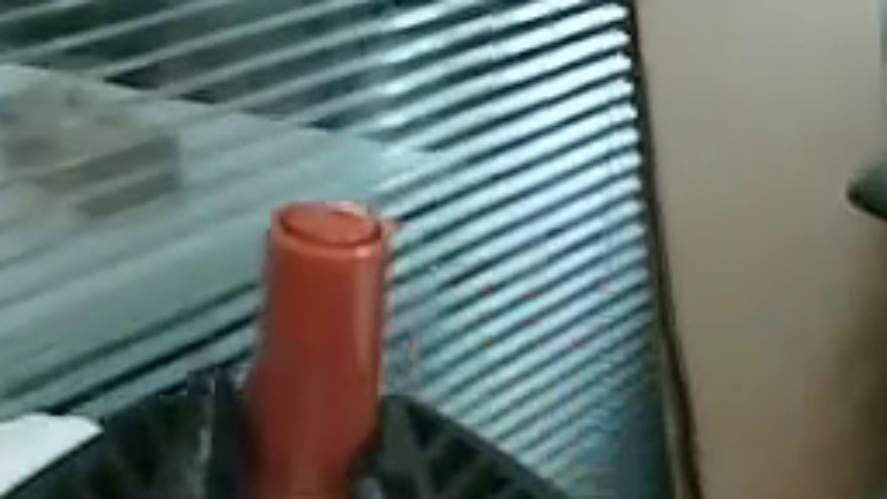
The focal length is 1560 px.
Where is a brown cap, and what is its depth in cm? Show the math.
Pixel: (313, 379)
Edges: (251, 379), (379, 386)
Apparent size = √((379 − 251)² + (386 − 379)²) = 128 px
Actual size ≈ 1.1 cm
Distance = focal length × actual size / apparent size = 1560 × 1.1 / 128 = 13.4 cm
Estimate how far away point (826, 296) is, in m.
1.384
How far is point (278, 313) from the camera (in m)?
0.127
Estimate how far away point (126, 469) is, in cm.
12.0
